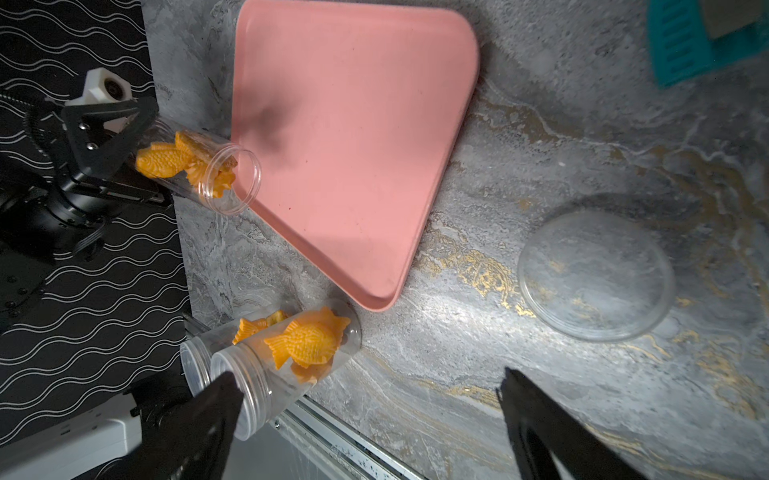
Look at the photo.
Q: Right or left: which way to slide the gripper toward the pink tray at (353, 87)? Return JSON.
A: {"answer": "left"}
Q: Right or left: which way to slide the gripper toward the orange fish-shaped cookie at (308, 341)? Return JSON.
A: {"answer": "left"}
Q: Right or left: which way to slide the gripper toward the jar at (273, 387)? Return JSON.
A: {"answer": "left"}
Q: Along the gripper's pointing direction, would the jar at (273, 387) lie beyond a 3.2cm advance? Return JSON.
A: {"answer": true}
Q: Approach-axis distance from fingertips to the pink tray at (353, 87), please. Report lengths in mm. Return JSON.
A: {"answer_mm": 202}
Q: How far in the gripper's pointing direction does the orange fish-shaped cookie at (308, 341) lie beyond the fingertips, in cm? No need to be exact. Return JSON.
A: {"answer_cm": 11}
